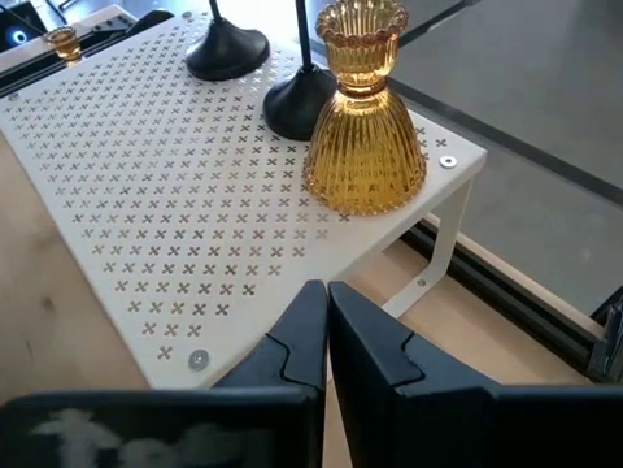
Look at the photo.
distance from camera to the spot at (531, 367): 30.7cm
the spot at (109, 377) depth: 32.7cm
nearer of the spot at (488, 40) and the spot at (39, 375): The spot at (39, 375)
